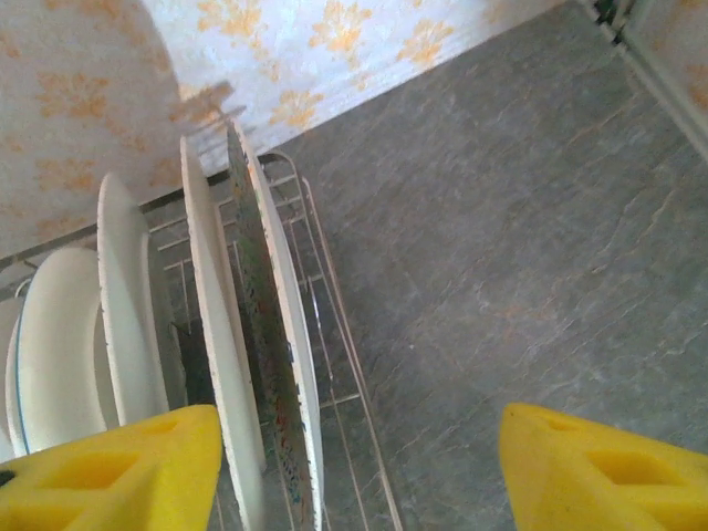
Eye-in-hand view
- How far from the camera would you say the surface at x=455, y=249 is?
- The surface at x=455, y=249 sits 395mm from the camera.
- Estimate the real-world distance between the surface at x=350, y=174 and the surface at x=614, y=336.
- The distance from the surface at x=350, y=174 to the surface at x=614, y=336 is 278mm.
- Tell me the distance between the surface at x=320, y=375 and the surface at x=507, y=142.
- A straight line from the surface at x=320, y=375 to the surface at x=507, y=142 would be 280mm long.
